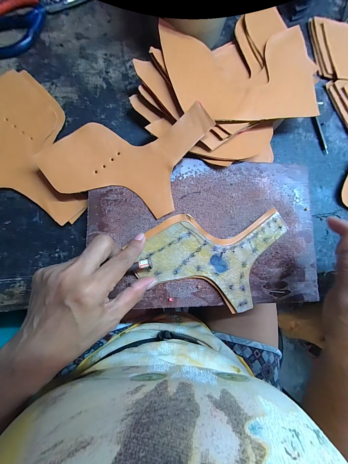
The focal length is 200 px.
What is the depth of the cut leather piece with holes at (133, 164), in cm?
22.8
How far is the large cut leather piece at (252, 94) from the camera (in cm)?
26.2
